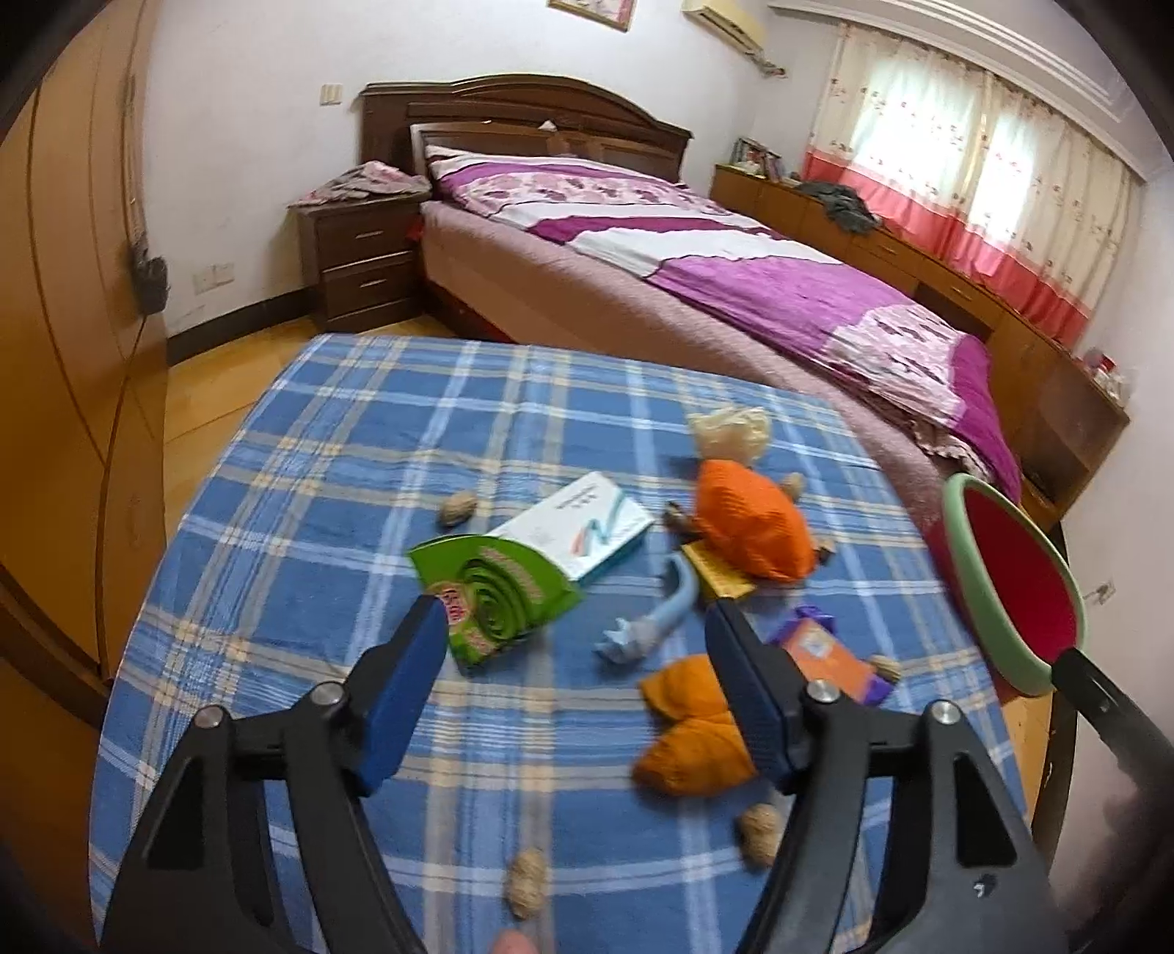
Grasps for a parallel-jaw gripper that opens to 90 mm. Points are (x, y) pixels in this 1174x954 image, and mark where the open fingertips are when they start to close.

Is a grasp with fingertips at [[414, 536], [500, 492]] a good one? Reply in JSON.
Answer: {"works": true}

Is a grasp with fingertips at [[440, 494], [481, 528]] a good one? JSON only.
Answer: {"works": true}

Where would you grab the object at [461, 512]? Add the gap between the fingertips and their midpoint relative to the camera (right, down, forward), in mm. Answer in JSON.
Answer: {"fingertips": [[441, 495], [475, 531]], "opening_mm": 34, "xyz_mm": [-72, 16, 256]}

